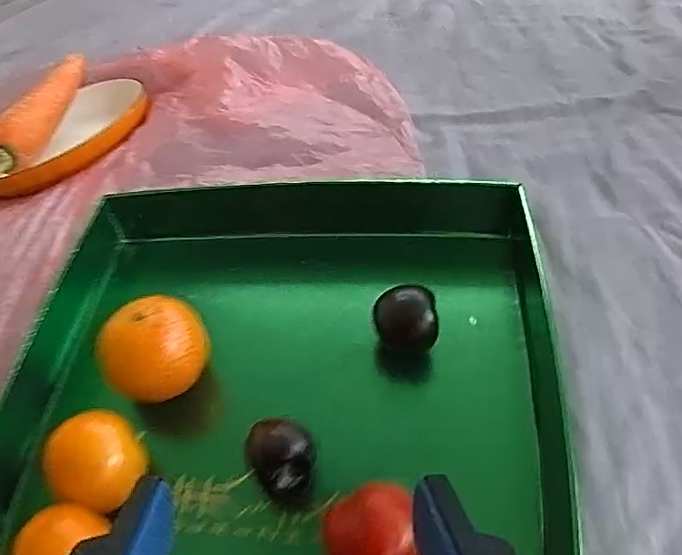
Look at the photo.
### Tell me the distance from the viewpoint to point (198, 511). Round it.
Approximately 19 centimeters

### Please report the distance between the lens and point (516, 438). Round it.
Approximately 20 centimeters

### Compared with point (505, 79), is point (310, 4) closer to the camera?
No

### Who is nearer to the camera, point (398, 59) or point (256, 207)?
Point (256, 207)

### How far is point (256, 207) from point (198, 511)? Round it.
Approximately 15 centimeters

